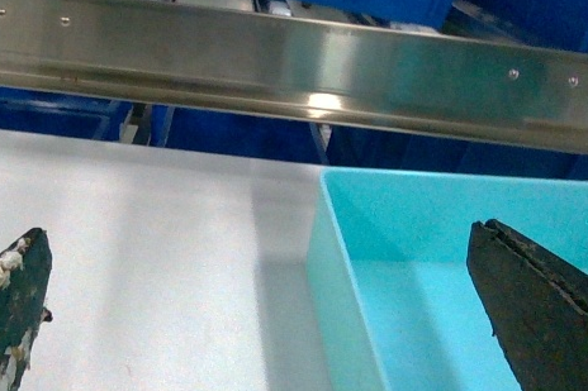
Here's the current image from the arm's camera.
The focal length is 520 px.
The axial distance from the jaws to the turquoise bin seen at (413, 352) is 16.8 cm.
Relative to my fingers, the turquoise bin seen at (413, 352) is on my right.
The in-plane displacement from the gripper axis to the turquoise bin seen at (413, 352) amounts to 13.6 cm right and 26.7 cm down.
